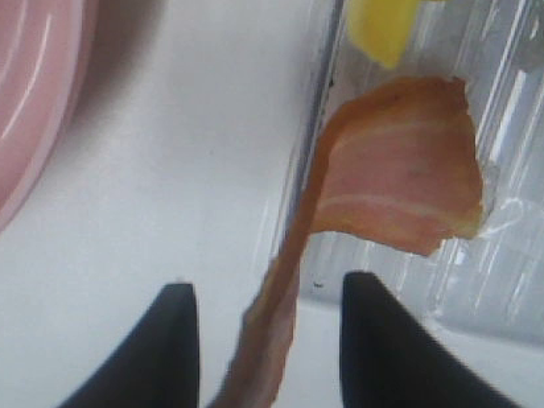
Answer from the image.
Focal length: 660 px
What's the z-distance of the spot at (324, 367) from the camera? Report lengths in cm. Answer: 20.5 cm
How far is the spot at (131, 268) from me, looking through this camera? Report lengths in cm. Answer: 19.4 cm
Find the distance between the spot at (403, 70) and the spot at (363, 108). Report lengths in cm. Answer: 2.1 cm
